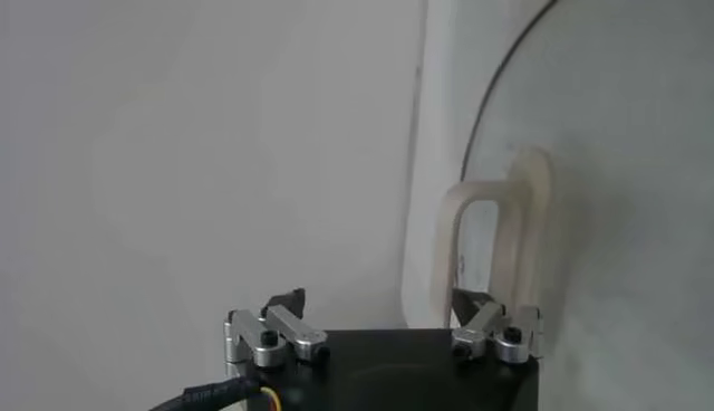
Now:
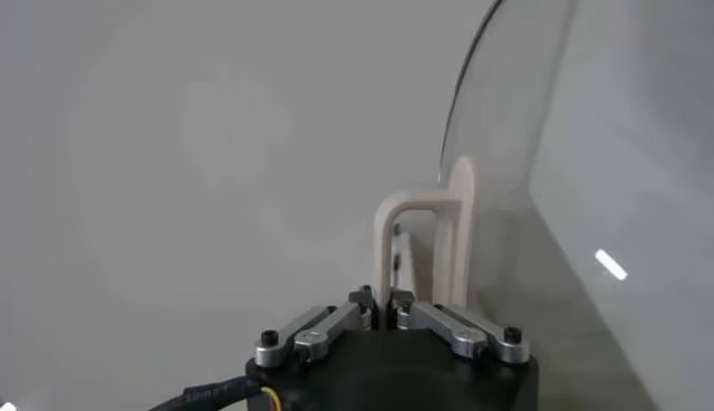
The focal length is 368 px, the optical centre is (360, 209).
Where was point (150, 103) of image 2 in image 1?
out of view
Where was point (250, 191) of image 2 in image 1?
[83, 300]
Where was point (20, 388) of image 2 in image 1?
out of view
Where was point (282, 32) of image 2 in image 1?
[126, 128]
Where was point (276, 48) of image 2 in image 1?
[118, 143]
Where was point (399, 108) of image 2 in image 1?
[257, 210]
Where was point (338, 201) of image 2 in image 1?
[192, 313]
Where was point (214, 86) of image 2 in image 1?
[44, 178]
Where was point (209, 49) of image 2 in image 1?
[40, 139]
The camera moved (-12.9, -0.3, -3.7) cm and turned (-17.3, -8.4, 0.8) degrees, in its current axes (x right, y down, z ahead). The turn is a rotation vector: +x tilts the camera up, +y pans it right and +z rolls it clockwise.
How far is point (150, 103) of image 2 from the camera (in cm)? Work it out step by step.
Same point in image 1: out of view, so can't triangulate
Depth: about 54.4 cm
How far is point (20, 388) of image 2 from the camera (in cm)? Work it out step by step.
Same point in image 1: out of view, so can't triangulate
Depth: about 78.3 cm
